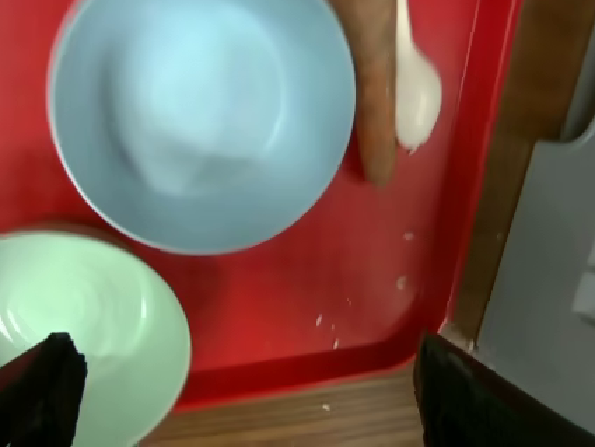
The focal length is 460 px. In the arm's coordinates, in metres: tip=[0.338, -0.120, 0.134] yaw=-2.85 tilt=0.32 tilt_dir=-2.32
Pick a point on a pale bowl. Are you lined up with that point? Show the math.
Pale bowl: at (200, 98)
Spot straight below the gripper: (170, 186)
Error right in the picture ≈ 0.016 m
Error up in the picture ≈ 0.041 m
Picture right, in the arm's axes = (cos(yaw), sin(yaw)) = (cos(-2.85), sin(-2.85)) = (-0.958, -0.287)
Picture up, in the arm's axes = (-sin(yaw), cos(yaw)) = (0.287, -0.958)
Move = error right * picture right + error up * picture up = 0.016 * (-0.958, -0.287) + 0.041 * (0.287, -0.958) = (-0.004, -0.044) m
Goal = tip + move = (0.338, -0.120) + (-0.004, -0.044) = (0.334, -0.164) m
Distance to move = sqrt((-0.004)^2 + (-0.044)^2) = 0.044 m
Lined up (within 0.02 m)? 0.044 >= 0.02, so no
